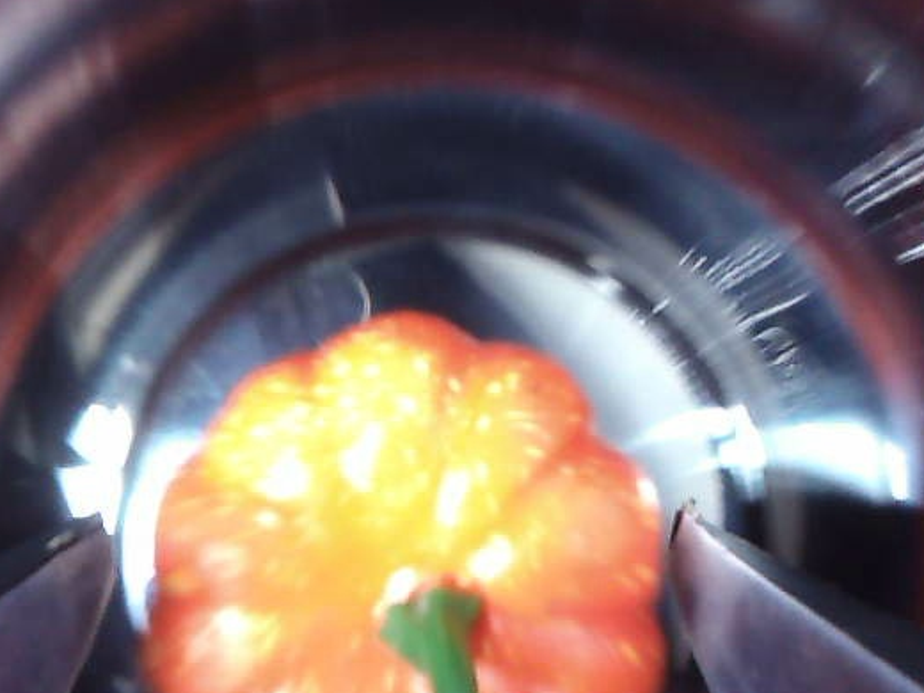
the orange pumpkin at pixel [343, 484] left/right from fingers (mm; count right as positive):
-7
